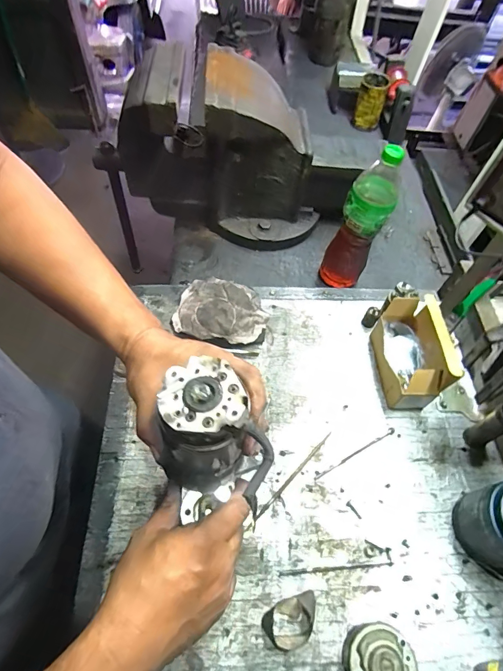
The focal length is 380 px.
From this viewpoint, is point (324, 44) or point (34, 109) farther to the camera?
point (34, 109)

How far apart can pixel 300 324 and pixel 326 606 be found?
40.3cm

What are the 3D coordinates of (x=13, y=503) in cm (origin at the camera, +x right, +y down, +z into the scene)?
(-19.5, 13.7, 31.5)

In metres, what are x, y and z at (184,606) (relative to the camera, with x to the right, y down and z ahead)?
(-0.050, 0.205, 0.289)

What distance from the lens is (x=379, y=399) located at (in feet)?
1.985

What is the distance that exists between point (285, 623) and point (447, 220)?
0.811 meters

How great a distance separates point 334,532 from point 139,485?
10.37 inches

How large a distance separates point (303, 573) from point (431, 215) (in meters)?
0.772

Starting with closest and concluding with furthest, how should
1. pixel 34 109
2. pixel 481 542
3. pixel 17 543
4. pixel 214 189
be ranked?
pixel 17 543, pixel 481 542, pixel 214 189, pixel 34 109

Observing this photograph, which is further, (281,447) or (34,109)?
(34,109)

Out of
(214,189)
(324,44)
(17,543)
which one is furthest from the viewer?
(324,44)

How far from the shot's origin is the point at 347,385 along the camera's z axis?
0.611 m

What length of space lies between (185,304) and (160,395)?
0.378 m

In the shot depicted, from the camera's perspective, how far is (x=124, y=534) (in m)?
0.482

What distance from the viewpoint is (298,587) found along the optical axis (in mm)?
460

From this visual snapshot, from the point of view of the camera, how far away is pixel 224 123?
584 mm

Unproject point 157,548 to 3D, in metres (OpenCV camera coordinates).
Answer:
(-0.075, 0.171, 0.307)

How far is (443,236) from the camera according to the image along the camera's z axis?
84.1cm

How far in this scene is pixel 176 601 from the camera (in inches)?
11.32

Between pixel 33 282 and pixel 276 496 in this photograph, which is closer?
pixel 33 282

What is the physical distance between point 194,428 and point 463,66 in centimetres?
274.4

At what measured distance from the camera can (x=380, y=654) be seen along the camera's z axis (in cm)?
40.5

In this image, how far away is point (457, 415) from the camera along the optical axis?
598 millimetres
